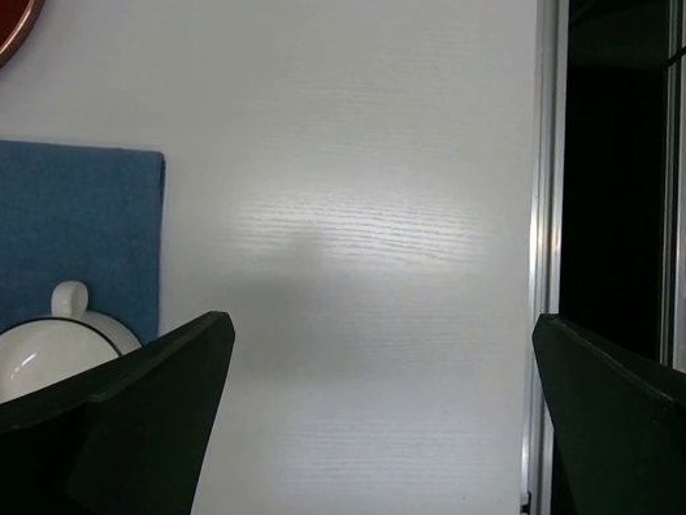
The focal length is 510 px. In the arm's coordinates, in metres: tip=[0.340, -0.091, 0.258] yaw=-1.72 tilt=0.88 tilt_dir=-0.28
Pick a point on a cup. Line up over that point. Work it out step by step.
Cup: at (40, 355)
Going straight down, the gripper lands at: (331, 285)
Error right in the image ≈ -0.204 m
Error up in the image ≈ -0.045 m
Image right, in the arm's axes = (cos(yaw), sin(yaw)) = (cos(-1.72), sin(-1.72)) = (-0.149, -0.989)
Image up, in the arm's axes = (-sin(yaw), cos(yaw)) = (0.989, -0.149)
Move = error right × image right + error up × image up = -0.204 × (-0.149, -0.989) + (-0.045) × (0.989, -0.149) = (-0.014, 0.208) m
Target = tip + move = (0.340, -0.091) + (-0.014, 0.208) = (0.326, 0.117) m
Distance to move = √((-0.014)² + 0.208²) = 0.208 m
Lined up before moving (within 0.02 m)? 0.208 ≥ 0.02, so no
